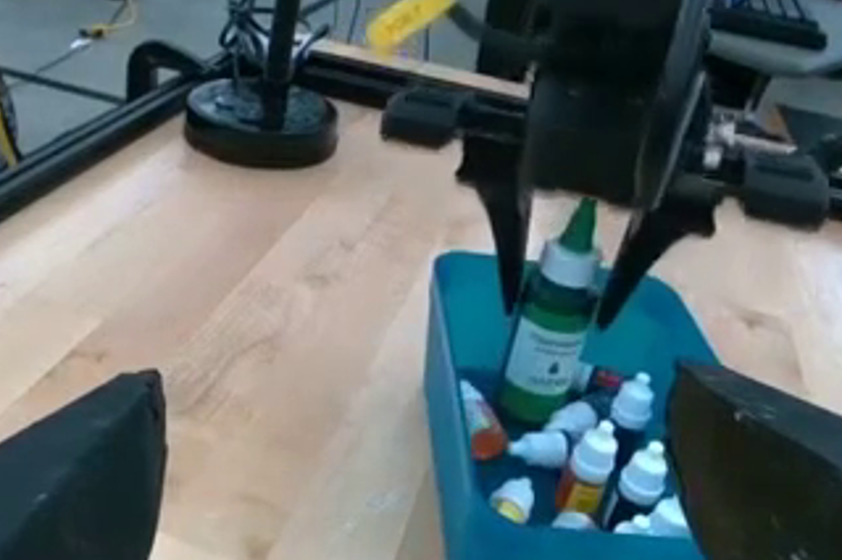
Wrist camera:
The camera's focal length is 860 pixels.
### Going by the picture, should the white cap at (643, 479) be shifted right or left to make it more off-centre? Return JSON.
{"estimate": "right"}

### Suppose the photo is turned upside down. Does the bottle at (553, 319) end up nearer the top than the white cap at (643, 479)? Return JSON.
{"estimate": "no"}

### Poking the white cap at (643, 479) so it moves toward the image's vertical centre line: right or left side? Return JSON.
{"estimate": "right"}

